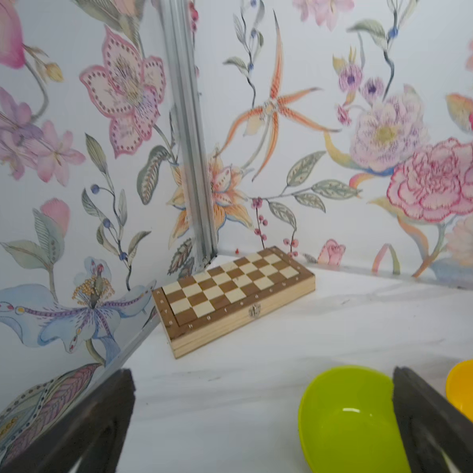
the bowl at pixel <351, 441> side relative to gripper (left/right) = Right
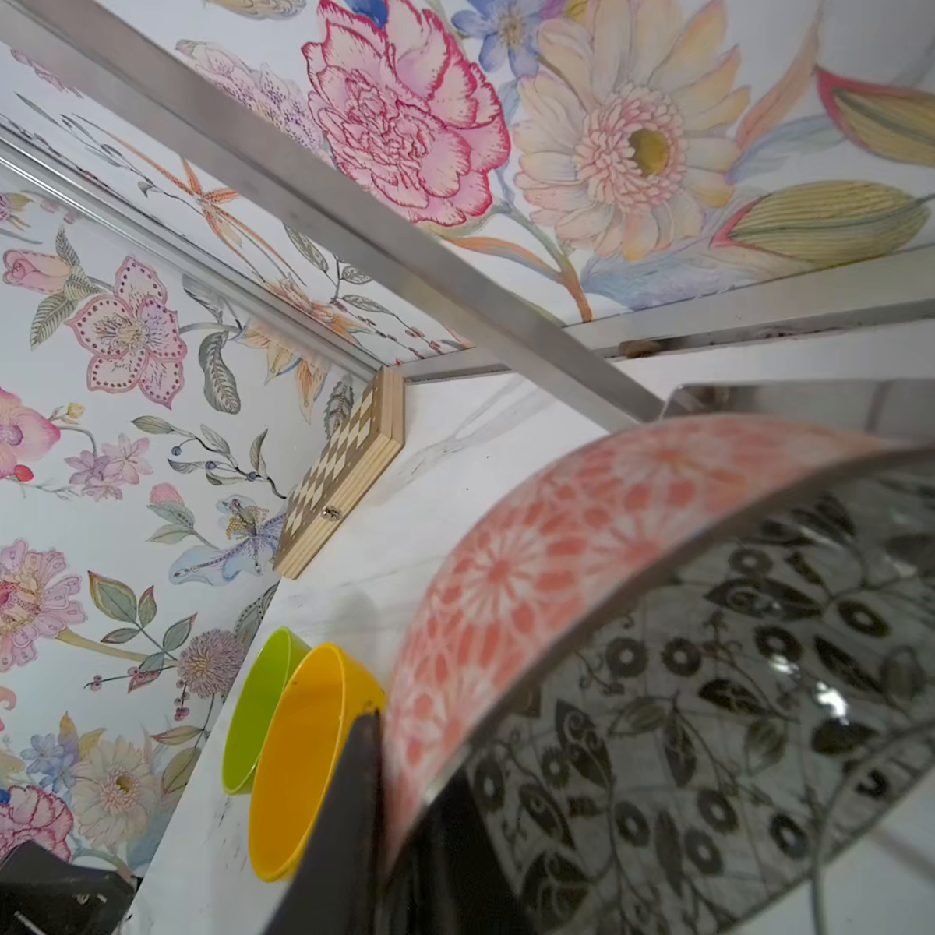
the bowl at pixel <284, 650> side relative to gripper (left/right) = Left
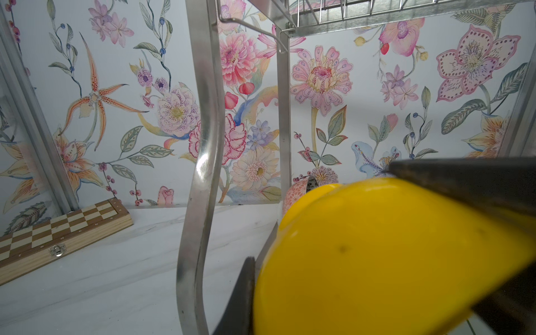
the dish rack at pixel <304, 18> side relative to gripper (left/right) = Right
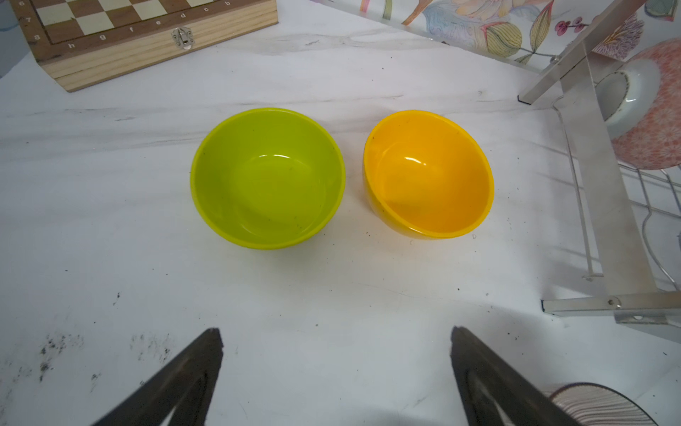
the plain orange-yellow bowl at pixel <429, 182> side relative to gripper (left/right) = Right
